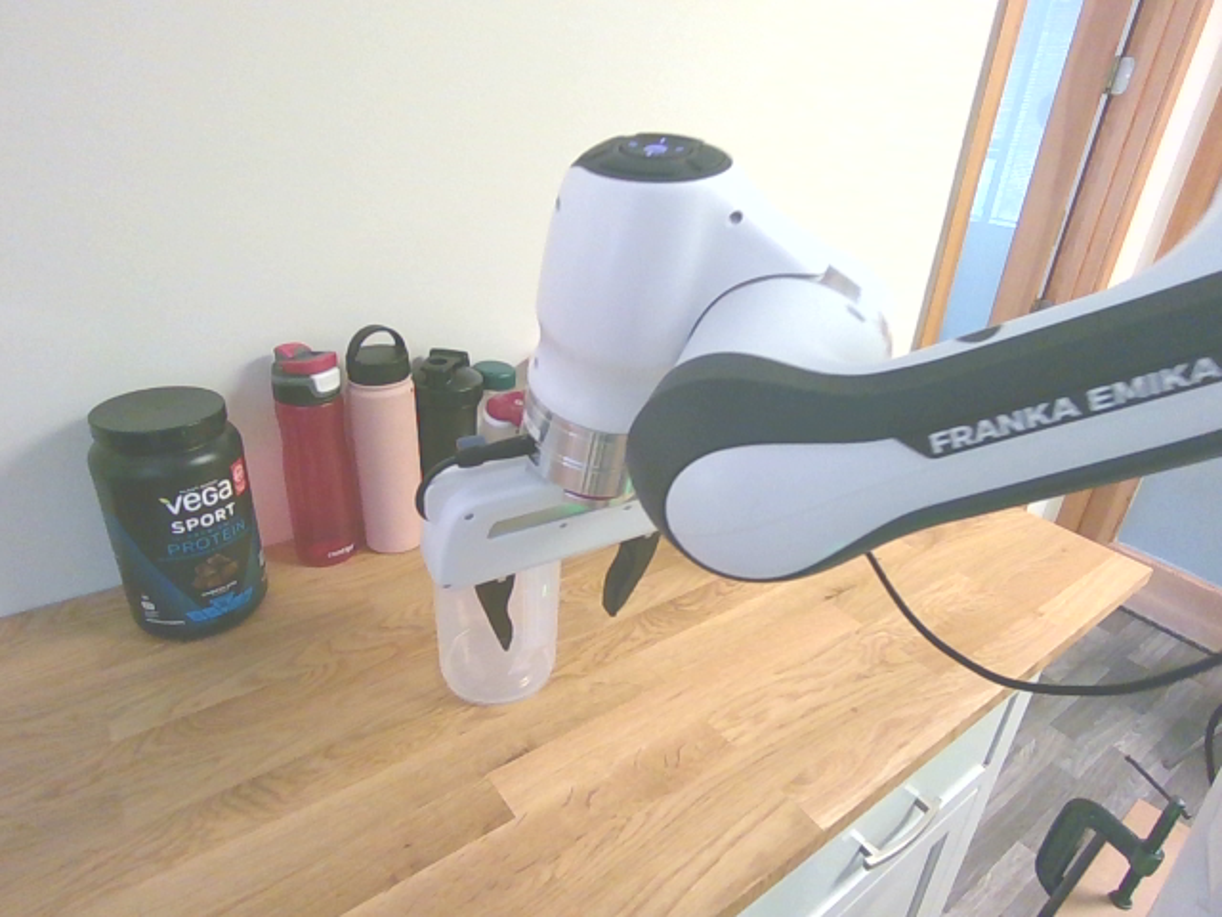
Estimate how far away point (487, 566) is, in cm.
44.8
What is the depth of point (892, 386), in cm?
25.3
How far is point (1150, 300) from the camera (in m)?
0.227
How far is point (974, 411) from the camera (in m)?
0.244
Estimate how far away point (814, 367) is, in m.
0.275
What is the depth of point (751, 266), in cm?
33.5
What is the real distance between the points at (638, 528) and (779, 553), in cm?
21.6
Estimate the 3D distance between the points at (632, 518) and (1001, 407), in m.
0.271
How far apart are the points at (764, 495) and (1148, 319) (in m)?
0.128
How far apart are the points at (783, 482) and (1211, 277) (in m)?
0.140
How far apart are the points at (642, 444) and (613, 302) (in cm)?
7.3
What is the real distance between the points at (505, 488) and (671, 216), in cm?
17.6
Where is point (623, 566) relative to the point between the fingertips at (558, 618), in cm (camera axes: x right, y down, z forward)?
4.8, -4.2, -2.5
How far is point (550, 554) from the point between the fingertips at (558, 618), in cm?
10.7
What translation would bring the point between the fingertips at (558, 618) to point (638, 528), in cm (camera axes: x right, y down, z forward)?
5.8, -7.3, -6.6
